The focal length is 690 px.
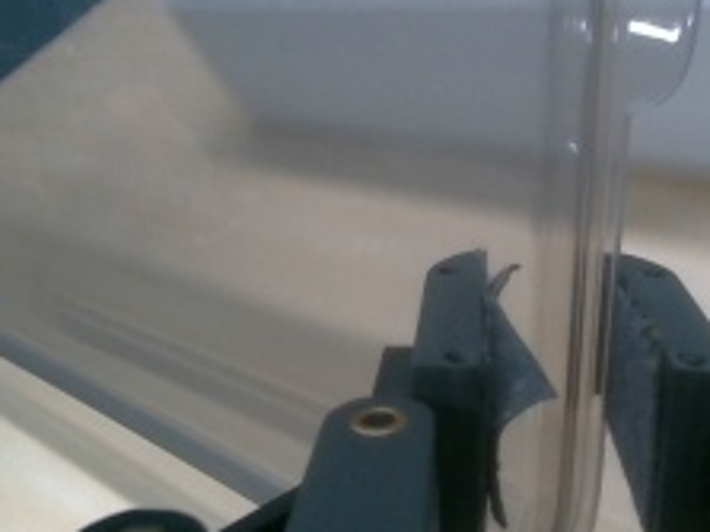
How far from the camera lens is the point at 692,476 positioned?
71mm

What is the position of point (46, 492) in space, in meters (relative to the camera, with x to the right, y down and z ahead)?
(-0.115, 0.086, 0.288)

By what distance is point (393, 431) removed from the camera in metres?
0.069

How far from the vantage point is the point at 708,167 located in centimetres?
23.1

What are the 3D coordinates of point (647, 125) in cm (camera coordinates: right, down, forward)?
(10.3, -5.0, 23.1)

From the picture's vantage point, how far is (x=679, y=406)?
70mm

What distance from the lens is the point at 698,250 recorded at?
0.724 ft

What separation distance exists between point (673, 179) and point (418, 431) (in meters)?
0.214

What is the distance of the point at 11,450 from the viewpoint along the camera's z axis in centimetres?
31.2

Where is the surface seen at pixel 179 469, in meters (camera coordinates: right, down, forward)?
(-0.061, 0.074, 0.265)

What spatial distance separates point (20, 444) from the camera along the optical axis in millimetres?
312

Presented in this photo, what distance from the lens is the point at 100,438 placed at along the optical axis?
0.963ft

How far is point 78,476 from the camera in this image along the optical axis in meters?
0.286

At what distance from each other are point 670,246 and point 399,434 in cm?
19.1
